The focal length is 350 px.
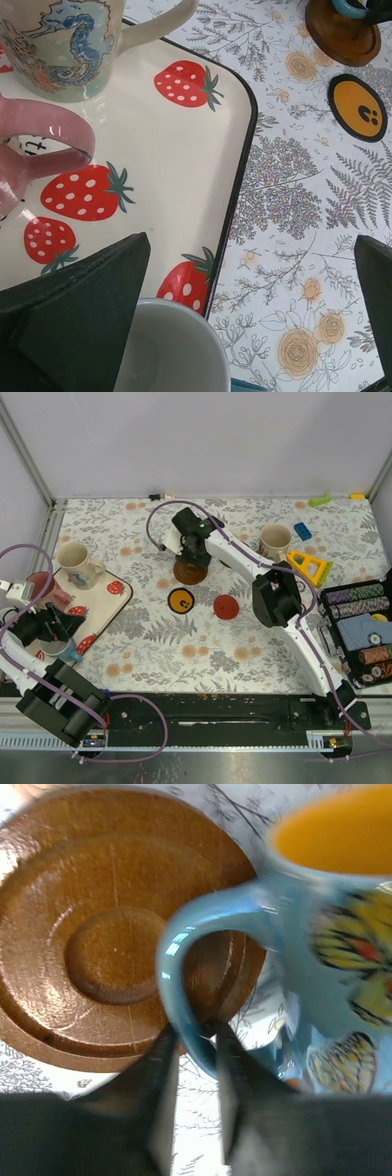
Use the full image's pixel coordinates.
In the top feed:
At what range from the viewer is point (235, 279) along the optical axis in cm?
29.9

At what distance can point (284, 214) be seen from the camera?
0.329 m

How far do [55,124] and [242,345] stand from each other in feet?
0.699

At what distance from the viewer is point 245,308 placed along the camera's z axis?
0.292m

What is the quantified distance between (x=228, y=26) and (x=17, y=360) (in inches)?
14.99

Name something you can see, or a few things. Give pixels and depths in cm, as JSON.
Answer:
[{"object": "white cup", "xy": [169, 352], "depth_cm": 23.2}]

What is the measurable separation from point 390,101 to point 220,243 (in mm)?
305

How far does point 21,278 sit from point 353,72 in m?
0.407

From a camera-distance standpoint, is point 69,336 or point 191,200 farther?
point 191,200

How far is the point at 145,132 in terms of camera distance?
1.035ft

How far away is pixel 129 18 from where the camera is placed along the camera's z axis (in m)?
0.349

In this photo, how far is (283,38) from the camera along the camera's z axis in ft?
1.298

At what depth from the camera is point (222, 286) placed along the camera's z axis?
0.294m

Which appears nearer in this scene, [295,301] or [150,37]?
[150,37]

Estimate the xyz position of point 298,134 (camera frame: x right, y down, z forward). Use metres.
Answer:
(0.109, -0.066, 0.361)

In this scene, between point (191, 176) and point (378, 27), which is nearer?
point (191, 176)

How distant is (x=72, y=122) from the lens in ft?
0.635

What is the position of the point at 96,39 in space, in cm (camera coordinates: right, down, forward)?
(-6.2, -10.0, 23.8)
